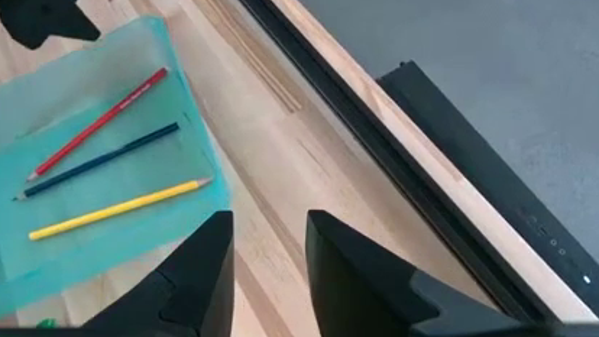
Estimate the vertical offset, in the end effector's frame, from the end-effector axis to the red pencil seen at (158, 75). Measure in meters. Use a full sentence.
In the end effector's frame, the vertical correction needed to align with the red pencil seen at (158, 75) is 0.040 metres down.

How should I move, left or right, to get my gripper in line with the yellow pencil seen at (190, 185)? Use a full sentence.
From the hand's current position, the yellow pencil seen at (190, 185) is to the left.

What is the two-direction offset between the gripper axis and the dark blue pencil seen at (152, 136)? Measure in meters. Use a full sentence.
To center the dark blue pencil seen at (152, 136) on the tool axis, the gripper moves 0.085 metres left and 0.087 metres down.

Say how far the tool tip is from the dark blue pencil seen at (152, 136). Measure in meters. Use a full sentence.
Distance from the claw tips to the dark blue pencil seen at (152, 136) is estimated at 0.345 metres.

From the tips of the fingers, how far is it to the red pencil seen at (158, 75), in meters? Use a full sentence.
The red pencil seen at (158, 75) is located 0.385 metres from the end effector's fingertips.

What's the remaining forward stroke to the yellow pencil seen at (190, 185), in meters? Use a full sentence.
The approach-axis offset between the TCP and the yellow pencil seen at (190, 185) is 0.275 metres.

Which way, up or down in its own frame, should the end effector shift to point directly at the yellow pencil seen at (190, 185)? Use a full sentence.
In the gripper frame, the vertical direction toward the yellow pencil seen at (190, 185) is down.

